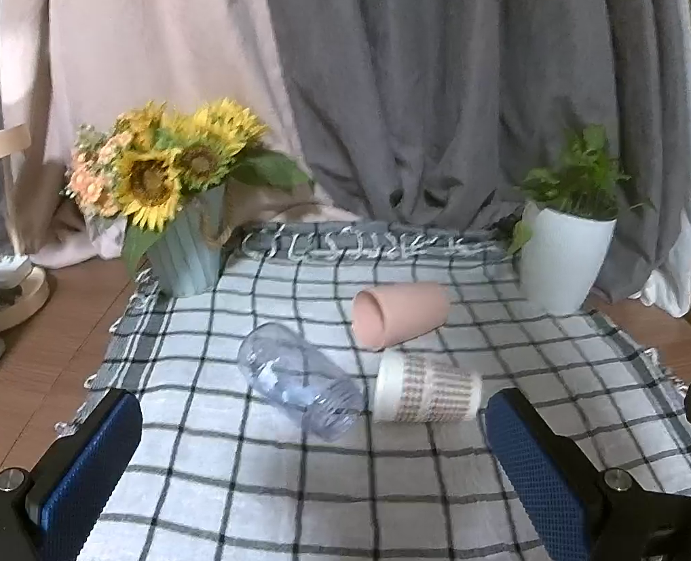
### In this image, is the spot at column 565, row 396 over 0.2 metres away from the camera?
Yes.

### In this image, is the spot at column 320, row 55 over 0.37 metres away from the camera?
Yes.

### In this image, is the spot at column 309, row 431 over 0.68 metres away from the camera?
No.

### In this image, is the spot at column 624, row 403 over 0.8 metres away from the camera?
No.

### In this image, is the spot at column 463, row 186 over 0.3 metres away from the camera?
Yes.

